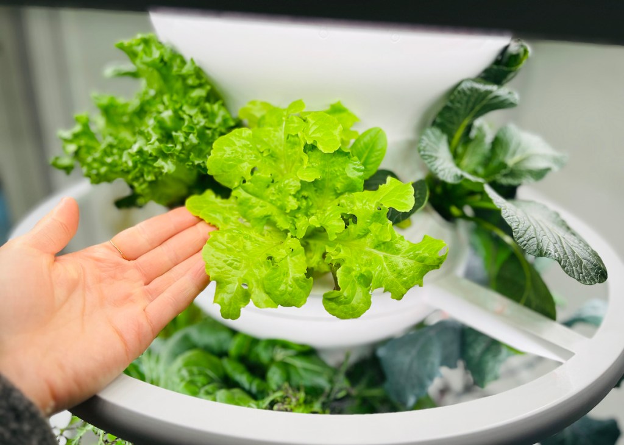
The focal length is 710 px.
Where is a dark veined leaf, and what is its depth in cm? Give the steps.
Position in the image: (549, 238)
Opposite edges: (485, 188), (604, 280)
Size in pixels = √((604 − 485)² + (280 − 188)²) = 150 px
True size ≈ 14.0 cm
Distance from the camera = focal length × true size / size in pixels = 710 × 14.0 / 150 = 66.3 cm
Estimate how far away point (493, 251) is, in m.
0.86
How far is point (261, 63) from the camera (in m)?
0.70
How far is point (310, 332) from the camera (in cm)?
74.6
